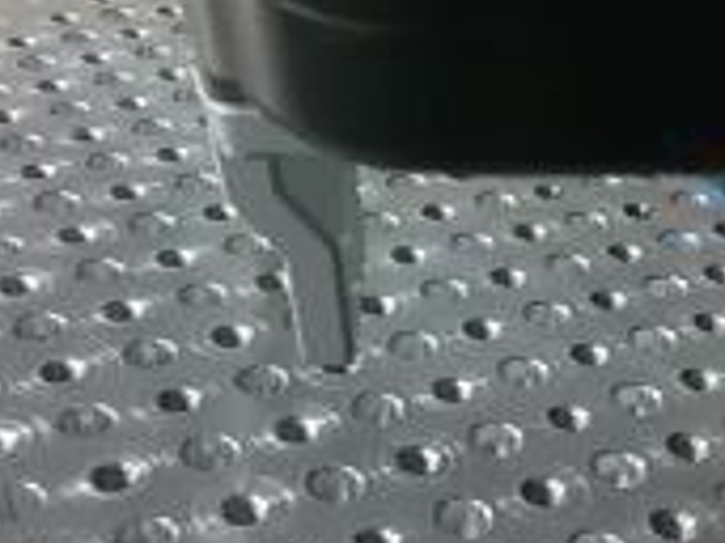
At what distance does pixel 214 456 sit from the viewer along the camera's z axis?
0.20 m

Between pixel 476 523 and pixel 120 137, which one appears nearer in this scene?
pixel 476 523

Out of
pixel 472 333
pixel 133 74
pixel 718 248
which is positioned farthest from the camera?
pixel 133 74

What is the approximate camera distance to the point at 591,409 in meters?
0.21

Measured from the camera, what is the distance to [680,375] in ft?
0.73

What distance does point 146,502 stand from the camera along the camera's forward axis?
0.19m

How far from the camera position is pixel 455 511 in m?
0.19

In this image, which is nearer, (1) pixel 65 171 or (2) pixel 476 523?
(2) pixel 476 523

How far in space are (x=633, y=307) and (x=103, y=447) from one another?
0.10 m

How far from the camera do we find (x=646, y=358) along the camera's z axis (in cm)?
22.6

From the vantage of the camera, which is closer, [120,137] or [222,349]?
[222,349]

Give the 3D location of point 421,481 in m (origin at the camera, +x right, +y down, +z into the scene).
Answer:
(0.009, 0.032, 0.195)

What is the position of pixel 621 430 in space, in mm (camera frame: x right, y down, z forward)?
(42, 26, 208)

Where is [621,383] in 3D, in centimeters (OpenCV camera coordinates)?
(4.5, 1.9, 21.9)

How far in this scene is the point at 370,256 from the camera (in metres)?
0.25

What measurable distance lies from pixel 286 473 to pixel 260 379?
0.087 ft

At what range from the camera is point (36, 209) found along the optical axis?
0.26 meters

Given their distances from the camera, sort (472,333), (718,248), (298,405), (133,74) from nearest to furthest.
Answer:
(298,405), (472,333), (718,248), (133,74)

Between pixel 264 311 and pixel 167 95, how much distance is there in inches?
3.84

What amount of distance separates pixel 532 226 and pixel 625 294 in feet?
0.10

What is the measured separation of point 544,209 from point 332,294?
0.12m

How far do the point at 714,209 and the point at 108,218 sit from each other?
12.9cm

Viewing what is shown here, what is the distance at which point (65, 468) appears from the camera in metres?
0.19
